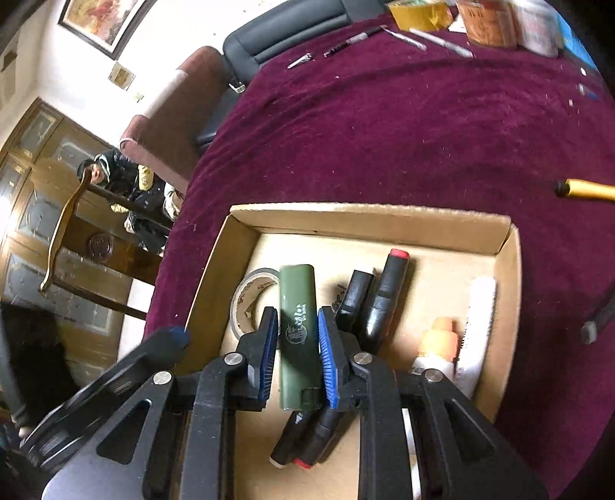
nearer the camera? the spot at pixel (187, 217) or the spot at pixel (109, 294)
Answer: The spot at pixel (187, 217)
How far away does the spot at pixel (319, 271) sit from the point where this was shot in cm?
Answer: 16.3 centimetres
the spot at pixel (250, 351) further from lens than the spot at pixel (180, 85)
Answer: No
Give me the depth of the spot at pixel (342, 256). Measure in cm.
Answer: 15.7 centimetres
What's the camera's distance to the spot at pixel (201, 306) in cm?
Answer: 18.0 centimetres
